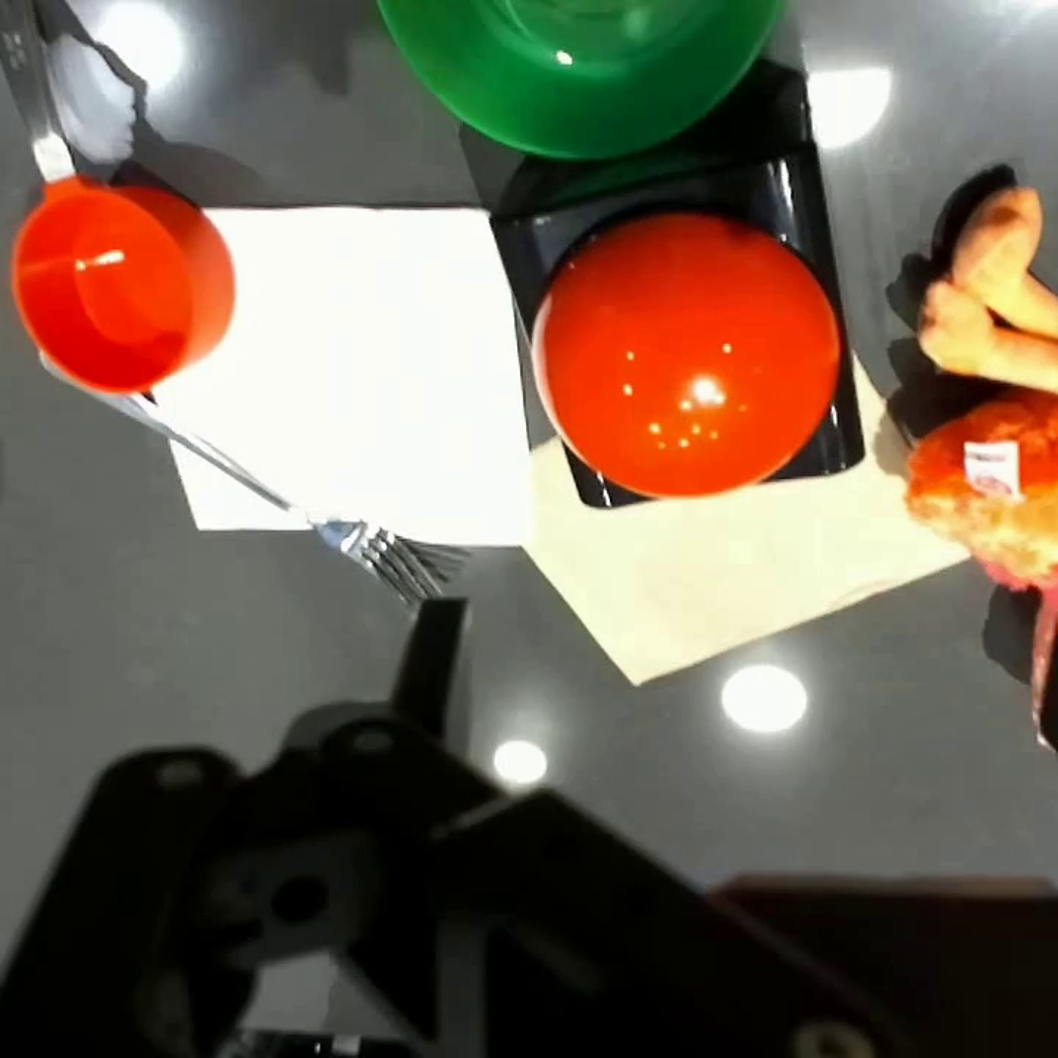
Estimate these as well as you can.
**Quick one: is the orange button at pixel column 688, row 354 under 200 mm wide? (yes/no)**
yes

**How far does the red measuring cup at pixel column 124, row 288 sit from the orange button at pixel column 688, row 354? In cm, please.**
24.5 cm

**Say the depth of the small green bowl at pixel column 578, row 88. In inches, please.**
13.6 in

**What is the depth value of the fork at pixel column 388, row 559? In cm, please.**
49.7 cm

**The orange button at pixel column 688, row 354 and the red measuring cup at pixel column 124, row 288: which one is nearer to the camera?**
the orange button

